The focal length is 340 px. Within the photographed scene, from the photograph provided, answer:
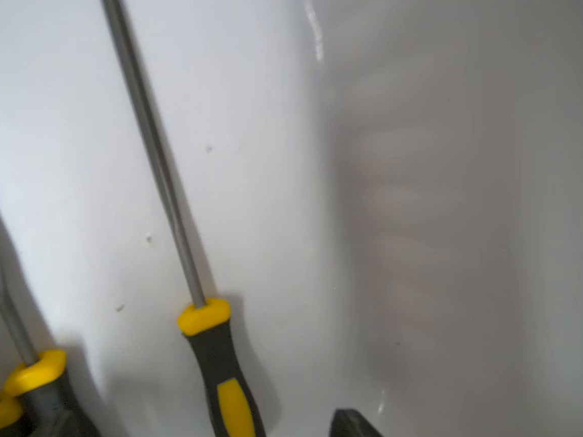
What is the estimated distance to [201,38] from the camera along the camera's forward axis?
0.303ft

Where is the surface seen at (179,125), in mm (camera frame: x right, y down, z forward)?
(-32, -24, 93)

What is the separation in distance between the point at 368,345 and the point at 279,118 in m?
0.085

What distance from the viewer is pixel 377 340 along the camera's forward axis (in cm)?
13.6

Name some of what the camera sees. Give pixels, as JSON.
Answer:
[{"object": "storage box", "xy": [474, 204]}]

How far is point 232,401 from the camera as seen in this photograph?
0.345 ft

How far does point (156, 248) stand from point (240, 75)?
2.09 inches

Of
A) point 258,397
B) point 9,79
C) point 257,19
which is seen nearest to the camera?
point 9,79

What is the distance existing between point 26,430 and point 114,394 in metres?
0.027

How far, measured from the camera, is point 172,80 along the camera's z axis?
0.091 metres

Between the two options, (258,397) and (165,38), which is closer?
(165,38)

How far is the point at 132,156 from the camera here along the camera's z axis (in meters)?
0.090

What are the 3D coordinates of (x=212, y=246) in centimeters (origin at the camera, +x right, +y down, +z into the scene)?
(-2.5, 0.8, 10.3)

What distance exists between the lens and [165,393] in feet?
0.345

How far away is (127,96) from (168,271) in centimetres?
4.9

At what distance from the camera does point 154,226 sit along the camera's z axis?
0.095 meters

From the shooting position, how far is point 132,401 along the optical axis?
10.1 centimetres
